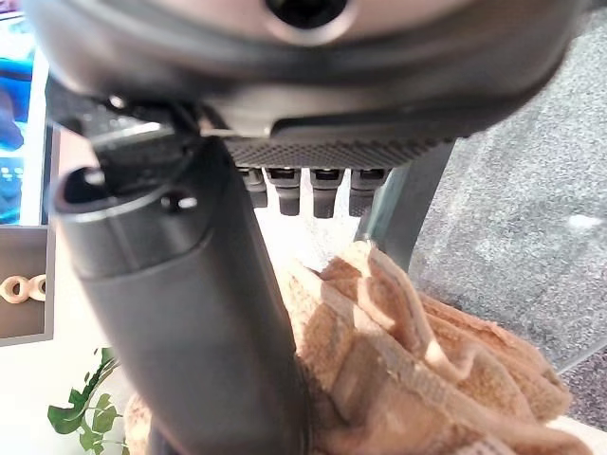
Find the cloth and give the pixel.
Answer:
(426,379)

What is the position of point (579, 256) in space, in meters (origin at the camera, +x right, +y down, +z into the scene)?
(0.439, 0.034, 0.449)

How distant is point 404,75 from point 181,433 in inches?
3.86

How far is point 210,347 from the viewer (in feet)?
0.22

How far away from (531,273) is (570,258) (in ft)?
0.19

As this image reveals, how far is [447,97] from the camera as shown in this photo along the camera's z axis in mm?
51

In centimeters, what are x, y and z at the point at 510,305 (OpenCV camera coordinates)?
(38.0, 12.9, 52.2)

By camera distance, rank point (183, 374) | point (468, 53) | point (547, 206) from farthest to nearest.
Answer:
point (547, 206) > point (183, 374) > point (468, 53)

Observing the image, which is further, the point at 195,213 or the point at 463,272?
the point at 463,272

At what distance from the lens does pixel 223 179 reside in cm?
6.1

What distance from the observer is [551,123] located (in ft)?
1.56

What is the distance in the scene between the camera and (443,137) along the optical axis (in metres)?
0.06

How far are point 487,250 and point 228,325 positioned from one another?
61.4cm

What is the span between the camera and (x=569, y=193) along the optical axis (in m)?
0.46

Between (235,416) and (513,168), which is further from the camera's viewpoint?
(513,168)

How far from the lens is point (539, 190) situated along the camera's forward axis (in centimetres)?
49.1

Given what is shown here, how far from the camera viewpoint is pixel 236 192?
65 millimetres
